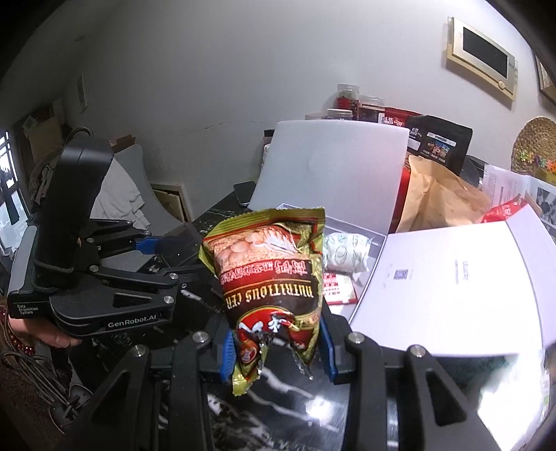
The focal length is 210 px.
[request] Guess how far the point at (178, 219) is from the lens. Use centimetres. Just the number.
[reply] 108.5
[request] Can you tell how far the point at (151, 290) is from the camera? Use centimetres. Just the number.
[reply] 12.5
[request] The point at (328, 178) vs the green-and-red foil cereal packet seen at (269, 274): how much deeper into the scene is the first? Use centimetres. Just the number.
[reply] 30.8
[request] I want to know how far the point at (283, 145) is from the camera. Use centimetres. Just the number.
[reply] 47.2
